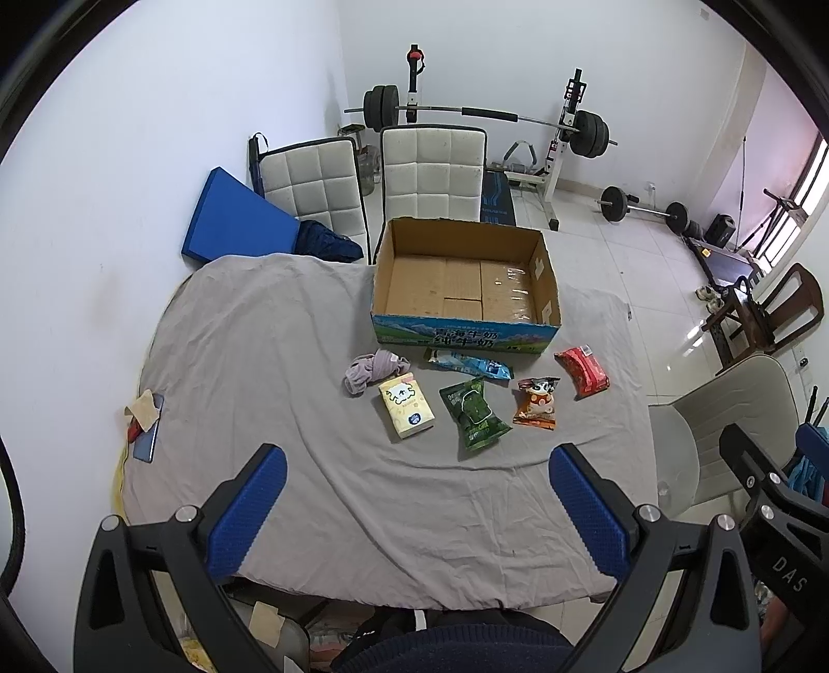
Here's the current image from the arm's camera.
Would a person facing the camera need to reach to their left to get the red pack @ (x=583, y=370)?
Yes.

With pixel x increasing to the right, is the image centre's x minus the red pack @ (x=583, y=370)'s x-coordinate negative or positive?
Negative.

